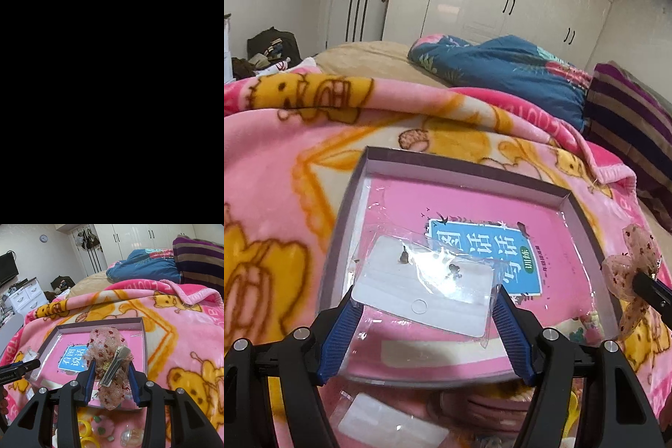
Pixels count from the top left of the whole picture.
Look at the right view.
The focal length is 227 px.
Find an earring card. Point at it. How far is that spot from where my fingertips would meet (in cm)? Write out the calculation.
Where the fingertips would meet: at (425, 293), depth ≈ 13.1 cm
Earring card: at (424, 290), depth ≈ 9.7 cm
Forward = object depth − fingertip depth = 9.7 − 13.1 = -3.4 cm
Right of the fingertips ≈ 0.0 cm
Down from the fingertips ≈ -1.0 cm
Distance = √(forward² + right² + down²) = √((-3.4)² + 0.0² + (-1.0)²) = 3.5 cm
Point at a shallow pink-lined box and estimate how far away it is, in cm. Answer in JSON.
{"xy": [588, 235], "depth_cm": 25.8}
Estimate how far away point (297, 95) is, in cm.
25.7
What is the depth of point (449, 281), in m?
0.100
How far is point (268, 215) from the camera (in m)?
0.199
